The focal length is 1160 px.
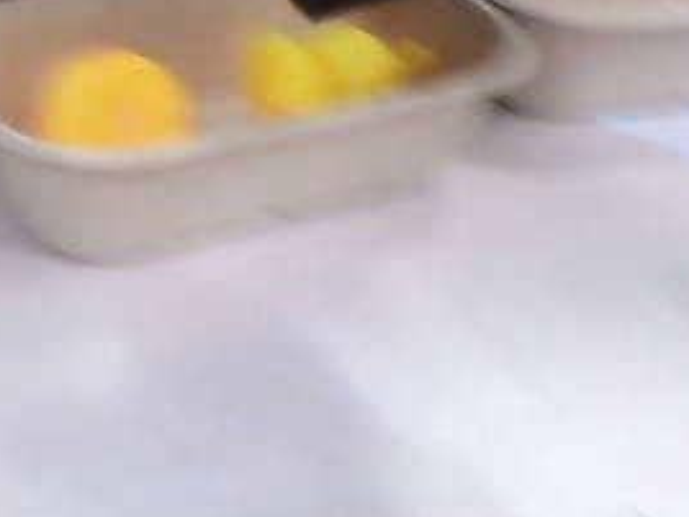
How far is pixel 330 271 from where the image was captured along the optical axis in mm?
357

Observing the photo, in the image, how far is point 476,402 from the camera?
1.039 ft

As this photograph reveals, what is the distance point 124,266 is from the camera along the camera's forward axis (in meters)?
0.35

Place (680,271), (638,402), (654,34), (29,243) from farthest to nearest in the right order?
(654,34), (680,271), (29,243), (638,402)

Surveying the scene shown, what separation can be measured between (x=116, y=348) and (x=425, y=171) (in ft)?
0.42

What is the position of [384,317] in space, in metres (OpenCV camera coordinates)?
(0.011, 0.017, 0.341)

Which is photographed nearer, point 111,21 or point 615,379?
point 615,379

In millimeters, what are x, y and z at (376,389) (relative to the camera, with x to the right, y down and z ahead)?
(8, 35, 316)

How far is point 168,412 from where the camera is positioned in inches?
11.78

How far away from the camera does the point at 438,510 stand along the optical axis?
0.931 ft

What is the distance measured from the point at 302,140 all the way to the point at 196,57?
0.10m

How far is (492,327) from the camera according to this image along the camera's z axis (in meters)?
0.34

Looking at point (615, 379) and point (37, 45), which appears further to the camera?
point (37, 45)

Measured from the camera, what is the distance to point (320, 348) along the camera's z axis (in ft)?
1.07

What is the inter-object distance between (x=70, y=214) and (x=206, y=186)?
4.0 centimetres

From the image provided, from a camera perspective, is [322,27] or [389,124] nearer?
[389,124]

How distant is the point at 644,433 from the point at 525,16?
0.17m

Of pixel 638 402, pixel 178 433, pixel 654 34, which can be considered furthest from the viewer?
pixel 654 34

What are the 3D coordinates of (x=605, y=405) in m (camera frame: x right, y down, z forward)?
(0.069, 0.039, 0.322)

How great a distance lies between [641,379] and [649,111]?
0.520 ft

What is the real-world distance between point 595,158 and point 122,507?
234mm

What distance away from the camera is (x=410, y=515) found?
282 mm

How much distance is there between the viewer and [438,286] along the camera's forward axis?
0.36 metres
